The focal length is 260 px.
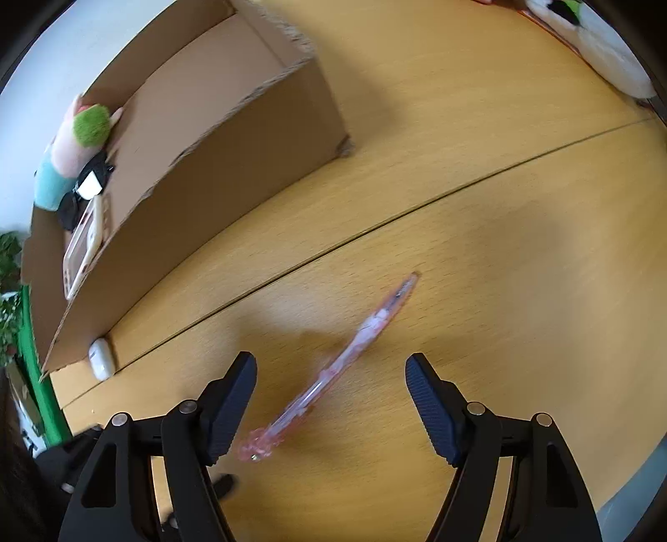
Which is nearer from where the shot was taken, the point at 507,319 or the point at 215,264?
the point at 507,319

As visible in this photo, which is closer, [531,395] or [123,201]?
[531,395]

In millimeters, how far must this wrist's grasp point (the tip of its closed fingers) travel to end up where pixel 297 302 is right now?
37

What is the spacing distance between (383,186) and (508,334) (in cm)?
10.9

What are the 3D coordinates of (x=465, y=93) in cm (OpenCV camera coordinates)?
(9.3, -13.3, 12.1)

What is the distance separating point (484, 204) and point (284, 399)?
163mm

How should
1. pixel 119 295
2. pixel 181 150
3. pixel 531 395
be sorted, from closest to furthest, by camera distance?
pixel 531 395, pixel 119 295, pixel 181 150

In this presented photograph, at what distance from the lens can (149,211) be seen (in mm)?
84

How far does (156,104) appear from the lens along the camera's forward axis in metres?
0.189

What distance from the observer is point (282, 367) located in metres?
0.146

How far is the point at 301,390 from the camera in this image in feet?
0.467

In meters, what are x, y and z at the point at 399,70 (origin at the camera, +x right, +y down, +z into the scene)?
(0.050, -0.156, 0.131)

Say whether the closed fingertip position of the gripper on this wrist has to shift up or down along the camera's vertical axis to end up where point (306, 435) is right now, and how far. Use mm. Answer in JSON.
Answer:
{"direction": "down", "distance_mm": 57}

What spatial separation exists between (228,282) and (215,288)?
1.2 centimetres

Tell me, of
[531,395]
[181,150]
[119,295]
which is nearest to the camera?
[531,395]

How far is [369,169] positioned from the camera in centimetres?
13.6

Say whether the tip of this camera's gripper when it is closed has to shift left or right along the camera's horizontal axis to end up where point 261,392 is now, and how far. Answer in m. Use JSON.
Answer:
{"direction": "left", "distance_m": 0.045}

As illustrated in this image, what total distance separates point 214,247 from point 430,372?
0.484 ft

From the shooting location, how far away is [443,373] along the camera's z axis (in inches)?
4.90

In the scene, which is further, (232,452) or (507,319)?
(232,452)

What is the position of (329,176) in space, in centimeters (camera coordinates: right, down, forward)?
(0.0, -6.4, 14.1)

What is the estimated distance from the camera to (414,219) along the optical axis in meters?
0.130

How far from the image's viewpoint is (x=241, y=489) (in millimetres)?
154

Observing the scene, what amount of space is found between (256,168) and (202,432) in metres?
0.109

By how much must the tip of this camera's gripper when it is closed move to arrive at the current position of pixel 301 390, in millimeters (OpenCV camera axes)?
(-18, 24, 13)

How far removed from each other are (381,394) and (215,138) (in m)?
0.143

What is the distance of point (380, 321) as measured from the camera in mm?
129
